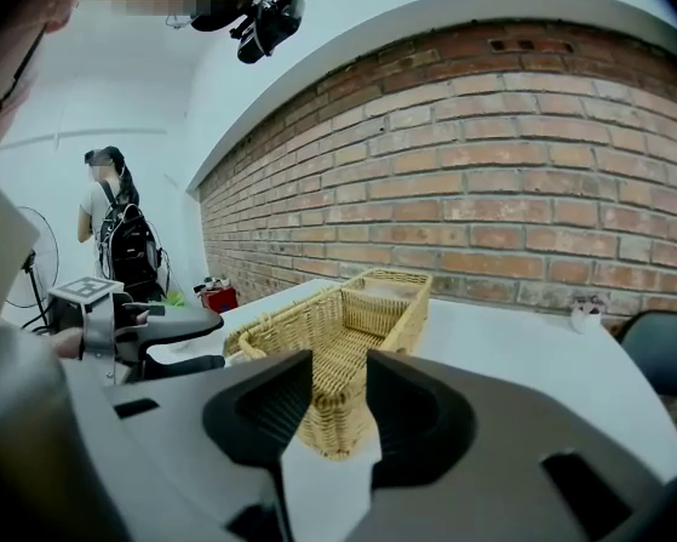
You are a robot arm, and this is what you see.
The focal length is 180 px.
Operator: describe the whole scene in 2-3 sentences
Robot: A wide-angle view shows a white table with a light tan woven basket on it, and the black-tipped jaws of a gripper in the foreground. A second gripper with a square marker on it is at the left, and a brick wall runs behind the table. Further back, a person with a black backpack stands near a white wall and a fan.
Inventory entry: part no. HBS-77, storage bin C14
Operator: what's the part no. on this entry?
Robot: HBS-77
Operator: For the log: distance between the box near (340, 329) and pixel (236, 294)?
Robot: 118.7 centimeters
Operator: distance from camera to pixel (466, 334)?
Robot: 27.6 centimeters
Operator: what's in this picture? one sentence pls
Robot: A gripper's black fingers are in front of a woven basket on a white table beside a brick wall, with a person wearing a backpack in the background.
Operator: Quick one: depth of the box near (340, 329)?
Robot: 29.6 centimeters
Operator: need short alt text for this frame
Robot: Gripper jaws facing a wicker basket on a white table by a brick wall.
